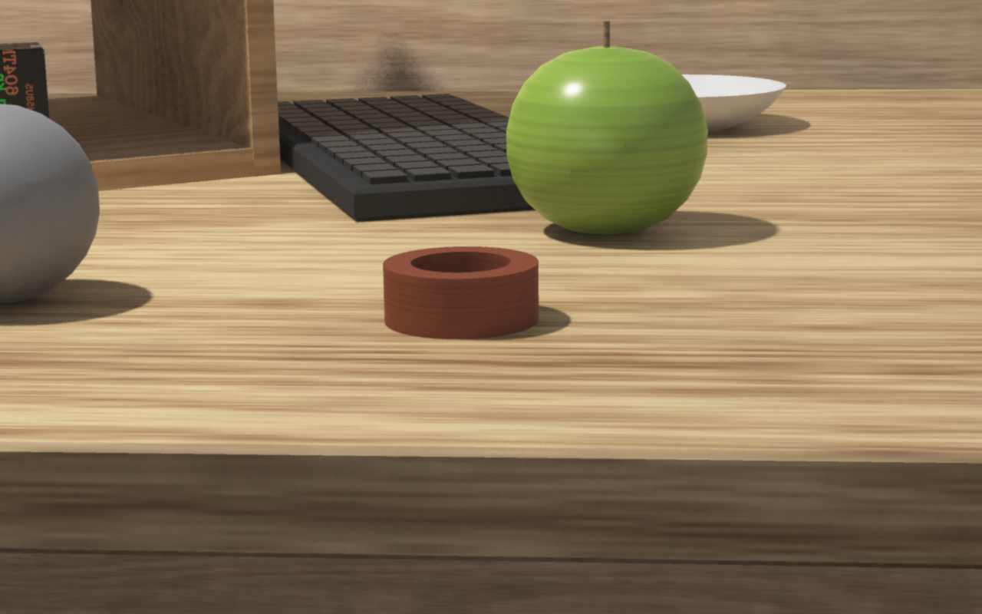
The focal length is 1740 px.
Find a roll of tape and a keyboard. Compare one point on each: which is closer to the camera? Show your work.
Roll of tape: pixel (461, 294), depth ≈ 53.1 cm
Keyboard: pixel (401, 155), depth ≈ 79.1 cm
Comparison: 53.1 < 79.1
Closer to the camera: roll of tape
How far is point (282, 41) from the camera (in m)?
1.33
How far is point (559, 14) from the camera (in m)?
1.30
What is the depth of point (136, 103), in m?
1.00
